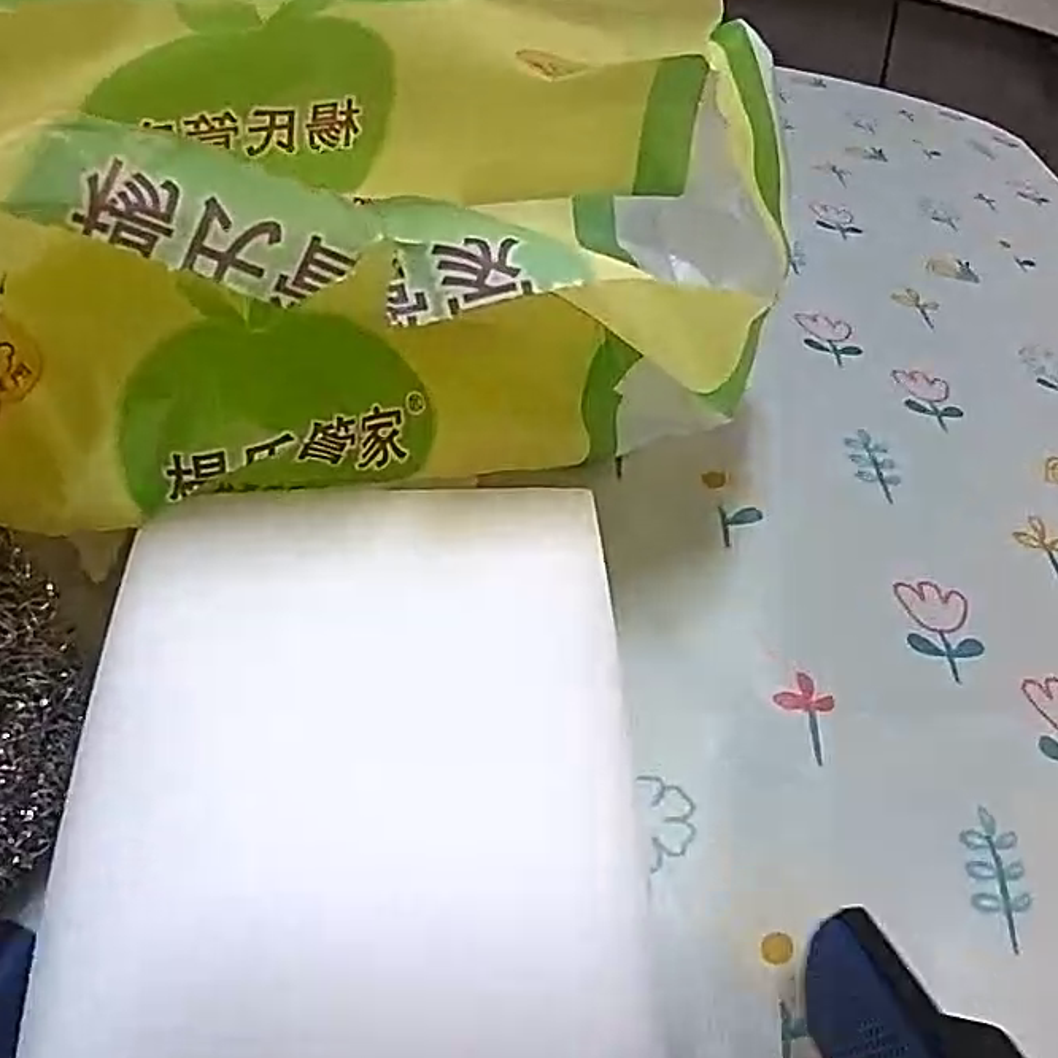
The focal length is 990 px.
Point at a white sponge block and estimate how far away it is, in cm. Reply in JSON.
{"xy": [364, 836], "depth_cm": 11.0}
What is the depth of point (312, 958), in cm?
10.1
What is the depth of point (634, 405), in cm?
14.7
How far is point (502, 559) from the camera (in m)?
0.138
